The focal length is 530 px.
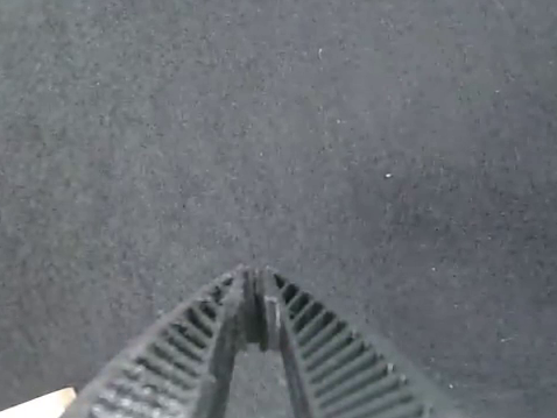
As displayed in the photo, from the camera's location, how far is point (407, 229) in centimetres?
16.4

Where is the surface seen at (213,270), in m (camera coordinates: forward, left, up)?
(0.172, 0.021, -0.020)

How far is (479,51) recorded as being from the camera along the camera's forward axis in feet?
0.544

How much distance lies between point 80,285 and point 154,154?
5.0 centimetres

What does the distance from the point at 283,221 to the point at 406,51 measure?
0.067m

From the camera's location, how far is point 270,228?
0.171 metres

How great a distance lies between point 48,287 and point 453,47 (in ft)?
0.507

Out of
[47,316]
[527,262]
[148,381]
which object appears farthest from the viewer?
[47,316]

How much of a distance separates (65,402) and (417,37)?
162 mm

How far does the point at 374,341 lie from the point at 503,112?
0.099 metres

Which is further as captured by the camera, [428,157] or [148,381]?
[428,157]

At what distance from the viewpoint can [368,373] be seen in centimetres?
9.3

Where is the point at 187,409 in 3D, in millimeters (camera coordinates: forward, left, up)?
(86, 15, -32)

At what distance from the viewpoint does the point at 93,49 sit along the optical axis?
0.186 meters

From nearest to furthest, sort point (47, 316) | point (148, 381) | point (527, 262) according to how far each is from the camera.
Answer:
1. point (148, 381)
2. point (527, 262)
3. point (47, 316)

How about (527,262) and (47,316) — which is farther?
(47,316)

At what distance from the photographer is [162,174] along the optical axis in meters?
0.178

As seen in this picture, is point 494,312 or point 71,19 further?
point 71,19

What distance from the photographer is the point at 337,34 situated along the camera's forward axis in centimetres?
17.4

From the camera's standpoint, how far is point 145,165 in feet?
0.589

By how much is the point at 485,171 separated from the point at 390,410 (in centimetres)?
10.0

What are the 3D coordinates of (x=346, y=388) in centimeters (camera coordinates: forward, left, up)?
(9.0, -1.2, -3.1)

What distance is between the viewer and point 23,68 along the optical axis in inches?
7.47
